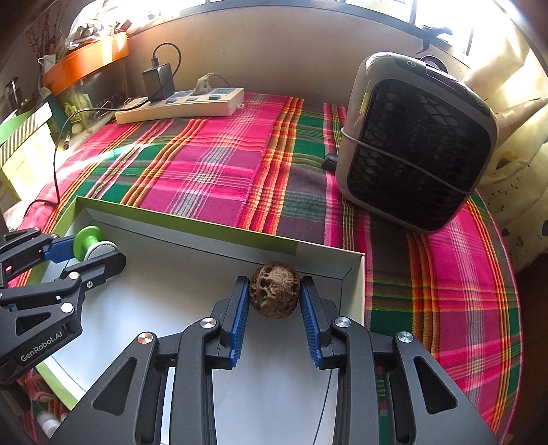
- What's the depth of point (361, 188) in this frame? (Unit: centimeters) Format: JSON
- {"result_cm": 15.2}
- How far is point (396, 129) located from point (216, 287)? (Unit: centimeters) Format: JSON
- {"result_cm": 15.6}
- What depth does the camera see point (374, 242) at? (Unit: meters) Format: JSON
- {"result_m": 0.157}
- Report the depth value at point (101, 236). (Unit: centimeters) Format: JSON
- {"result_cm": 13.3}
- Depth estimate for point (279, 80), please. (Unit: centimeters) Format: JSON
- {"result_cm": 35.4}
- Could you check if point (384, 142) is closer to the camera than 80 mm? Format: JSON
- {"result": false}
